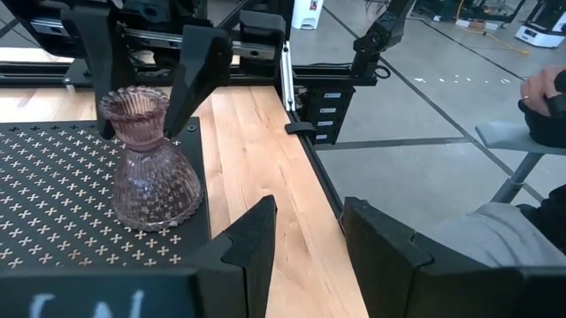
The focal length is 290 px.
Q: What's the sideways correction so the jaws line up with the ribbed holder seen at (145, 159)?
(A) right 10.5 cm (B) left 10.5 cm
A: (B)
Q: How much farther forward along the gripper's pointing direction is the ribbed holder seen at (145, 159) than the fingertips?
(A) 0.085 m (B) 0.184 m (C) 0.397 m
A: (A)
